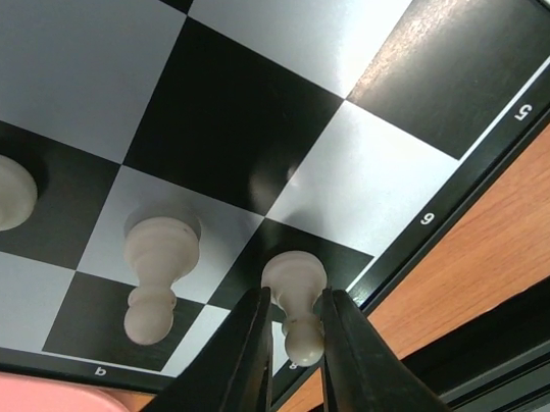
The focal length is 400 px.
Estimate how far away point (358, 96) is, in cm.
7.6
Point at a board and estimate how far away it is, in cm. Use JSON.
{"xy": [229, 117], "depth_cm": 7.4}
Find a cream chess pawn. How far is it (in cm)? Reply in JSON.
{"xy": [294, 279], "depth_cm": 9.2}
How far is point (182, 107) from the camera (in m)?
0.07
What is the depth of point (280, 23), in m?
0.07
